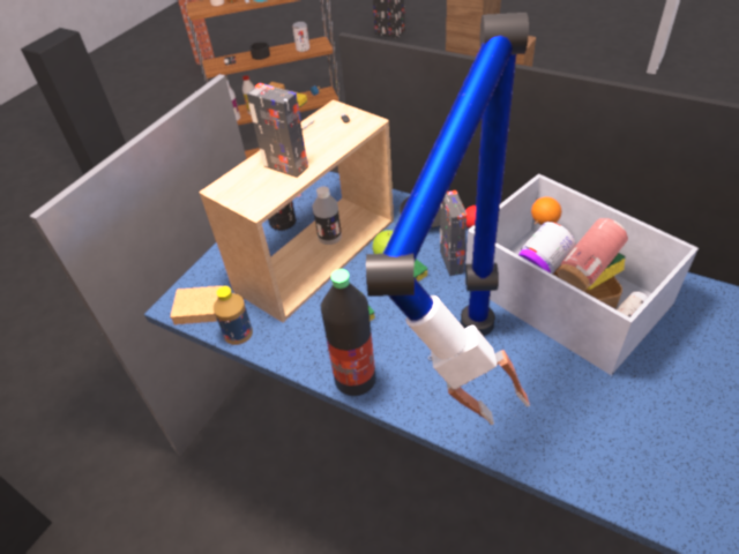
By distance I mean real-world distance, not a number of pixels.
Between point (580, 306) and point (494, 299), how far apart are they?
0.759 ft

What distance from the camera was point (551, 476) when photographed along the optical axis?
1.10m

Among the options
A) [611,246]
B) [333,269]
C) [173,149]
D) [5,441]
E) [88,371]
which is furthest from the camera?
[88,371]

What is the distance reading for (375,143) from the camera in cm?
144.3

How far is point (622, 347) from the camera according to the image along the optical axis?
1.18m

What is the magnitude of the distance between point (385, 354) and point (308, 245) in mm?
392

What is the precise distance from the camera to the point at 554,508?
1.92m

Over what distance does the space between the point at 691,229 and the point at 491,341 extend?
0.78 metres

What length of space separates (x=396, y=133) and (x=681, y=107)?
83.6 centimetres

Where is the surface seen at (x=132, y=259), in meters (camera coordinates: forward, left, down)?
(1.640, 0.639, -0.048)

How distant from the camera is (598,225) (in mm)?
1258

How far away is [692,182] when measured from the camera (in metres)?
1.60

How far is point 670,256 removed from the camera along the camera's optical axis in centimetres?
128.1

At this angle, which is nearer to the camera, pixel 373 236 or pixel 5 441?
pixel 373 236

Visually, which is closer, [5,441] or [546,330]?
[546,330]

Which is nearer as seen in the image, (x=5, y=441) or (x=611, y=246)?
(x=611, y=246)

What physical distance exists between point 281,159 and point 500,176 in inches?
18.07

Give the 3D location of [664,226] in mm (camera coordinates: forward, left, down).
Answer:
(1727, -837, -143)

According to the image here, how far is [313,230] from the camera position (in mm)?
1586

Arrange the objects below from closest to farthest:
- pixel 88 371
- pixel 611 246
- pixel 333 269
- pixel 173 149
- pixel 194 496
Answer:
1. pixel 611 246
2. pixel 333 269
3. pixel 173 149
4. pixel 194 496
5. pixel 88 371

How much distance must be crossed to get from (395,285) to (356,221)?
0.84 m

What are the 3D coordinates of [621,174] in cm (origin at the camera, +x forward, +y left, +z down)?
(168.4, -69.8, -28.3)

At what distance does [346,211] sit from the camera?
1628 millimetres
